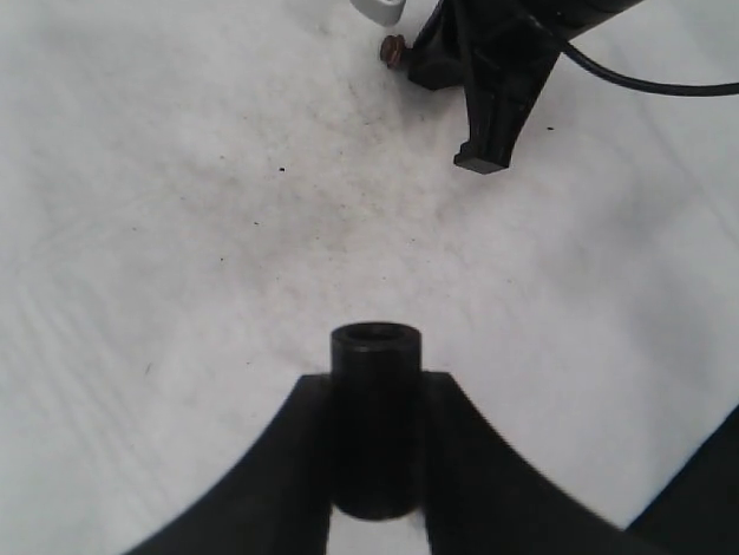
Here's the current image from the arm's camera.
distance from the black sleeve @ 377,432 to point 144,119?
25.2cm

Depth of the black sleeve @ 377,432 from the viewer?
10.6cm

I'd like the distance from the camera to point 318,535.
9.4cm

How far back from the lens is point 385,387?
10.6cm

